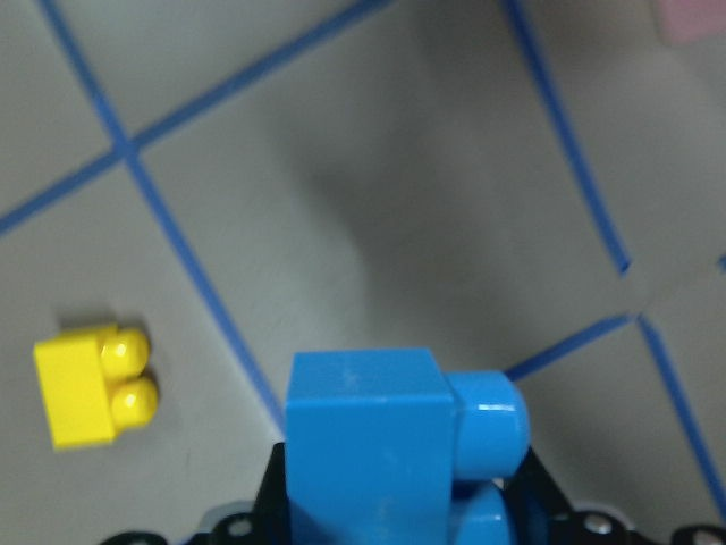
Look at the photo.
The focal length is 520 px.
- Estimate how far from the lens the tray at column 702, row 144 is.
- I don't see the tray anywhere in the frame.
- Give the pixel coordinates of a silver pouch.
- I don't see any silver pouch in this image.
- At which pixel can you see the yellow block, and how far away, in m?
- column 90, row 386, 0.315 meters
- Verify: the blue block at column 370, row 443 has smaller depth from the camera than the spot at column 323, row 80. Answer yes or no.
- yes
